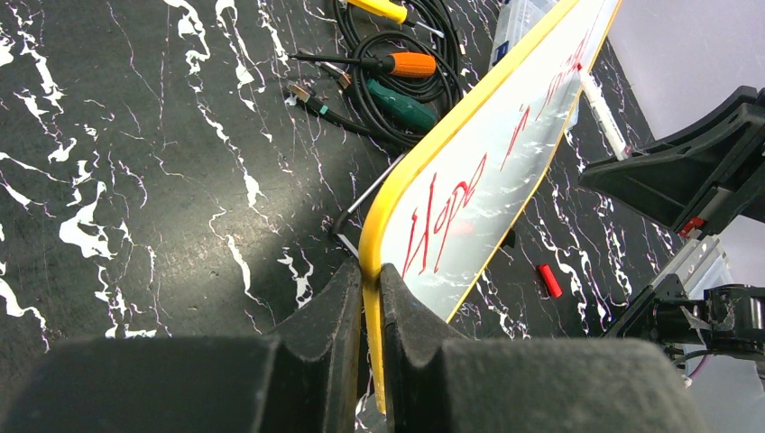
The horizontal offset in the image from the tool tip to the white marker is 20.6 cm right.
Right now, the whiteboard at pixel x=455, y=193 is 5.5 cm from the gripper tips.
The distance from the camera to the white marker is 31.8 cm.
